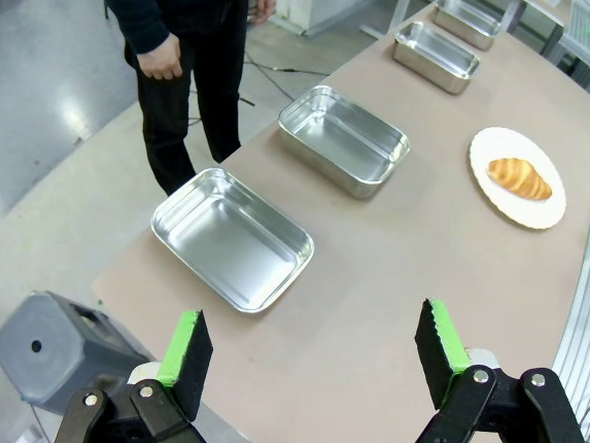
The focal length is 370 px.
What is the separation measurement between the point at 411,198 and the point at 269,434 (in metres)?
0.397

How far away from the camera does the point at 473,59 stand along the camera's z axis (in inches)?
28.17

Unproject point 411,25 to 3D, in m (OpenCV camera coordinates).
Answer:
(0.265, -0.441, 0.737)

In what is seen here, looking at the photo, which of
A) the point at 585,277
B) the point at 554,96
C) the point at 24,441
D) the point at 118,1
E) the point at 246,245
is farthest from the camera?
the point at 24,441

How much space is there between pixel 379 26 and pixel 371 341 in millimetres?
2452

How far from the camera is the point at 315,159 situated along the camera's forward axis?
54.1 centimetres

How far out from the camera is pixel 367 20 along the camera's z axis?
7.689ft

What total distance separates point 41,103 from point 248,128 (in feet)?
4.195

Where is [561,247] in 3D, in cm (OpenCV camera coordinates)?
(48.3, 4.9, 55.6)

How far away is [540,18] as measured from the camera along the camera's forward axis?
2.624 metres

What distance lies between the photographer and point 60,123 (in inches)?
66.97

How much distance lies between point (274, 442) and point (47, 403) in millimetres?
725

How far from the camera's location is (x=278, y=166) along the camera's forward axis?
0.569 metres

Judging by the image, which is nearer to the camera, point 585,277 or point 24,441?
point 585,277

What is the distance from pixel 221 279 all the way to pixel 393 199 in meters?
0.284

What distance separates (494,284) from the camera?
0.509 metres

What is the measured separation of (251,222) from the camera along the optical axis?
51.3cm

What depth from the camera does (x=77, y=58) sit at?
6.405 feet

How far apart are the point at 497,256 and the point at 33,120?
2.234 metres

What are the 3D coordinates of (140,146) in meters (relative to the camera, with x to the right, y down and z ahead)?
(-0.748, -0.361, 1.684)

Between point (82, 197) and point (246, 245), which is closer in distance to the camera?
point (246, 245)

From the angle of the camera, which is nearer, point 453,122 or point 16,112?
point 453,122

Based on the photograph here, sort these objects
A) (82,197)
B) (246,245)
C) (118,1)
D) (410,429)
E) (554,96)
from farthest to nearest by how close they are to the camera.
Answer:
(82,197) > (554,96) > (118,1) > (246,245) > (410,429)
